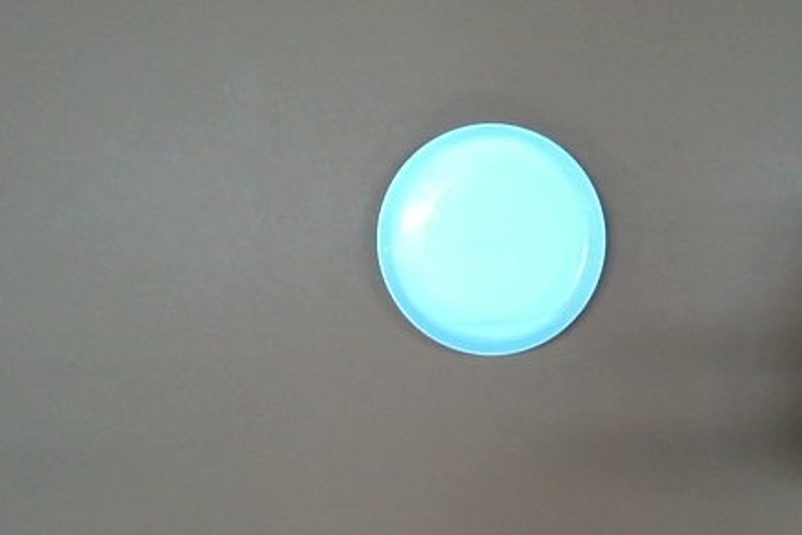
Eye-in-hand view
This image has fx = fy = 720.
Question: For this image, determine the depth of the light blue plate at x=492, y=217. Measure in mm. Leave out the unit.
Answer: 591

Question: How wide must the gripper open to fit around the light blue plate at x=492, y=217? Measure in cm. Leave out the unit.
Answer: 18.6

